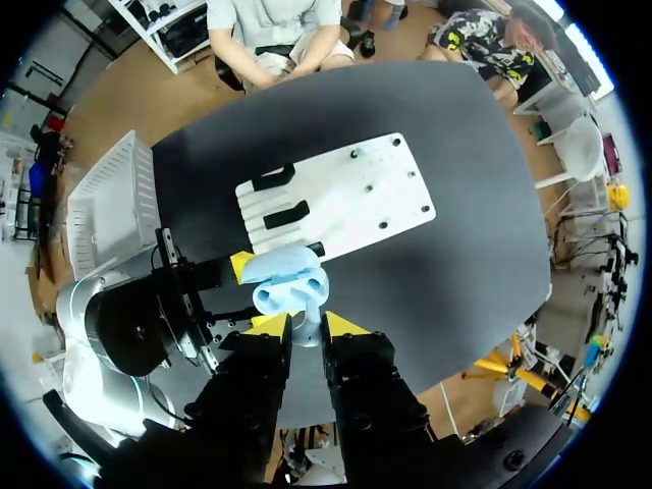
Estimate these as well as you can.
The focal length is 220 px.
> What is the depth value of the spot at 193,334? Measure in inches.
5.6in
> What is the depth value of the spot at 284,137? Measure in inches.
13.4in
> What is the depth value of the spot at 419,297? Measure in inches.
12.7in
> What is the depth value of the spot at 313,136? Measure in inches.
13.3in
> What is the depth value of the spot at 478,364? Measure in inches.
43.4in
